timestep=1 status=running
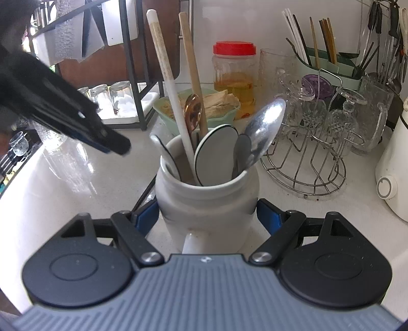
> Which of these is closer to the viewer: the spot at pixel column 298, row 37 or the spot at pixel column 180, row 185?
The spot at pixel column 180, row 185.
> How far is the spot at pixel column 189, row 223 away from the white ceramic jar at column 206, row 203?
1.9 cm.
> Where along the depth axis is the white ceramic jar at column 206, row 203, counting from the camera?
10.2 cm.
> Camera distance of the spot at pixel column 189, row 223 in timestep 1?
10.9 cm.
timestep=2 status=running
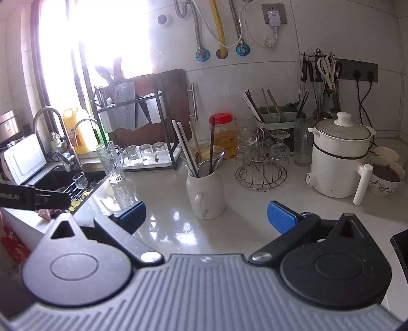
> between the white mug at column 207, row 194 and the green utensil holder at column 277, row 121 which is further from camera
The green utensil holder.
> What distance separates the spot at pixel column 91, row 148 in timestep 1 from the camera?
35.6 cm.
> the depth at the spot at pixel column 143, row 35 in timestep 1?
33.0 cm.
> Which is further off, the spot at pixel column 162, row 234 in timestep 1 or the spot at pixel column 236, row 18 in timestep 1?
The spot at pixel column 236, row 18 in timestep 1.
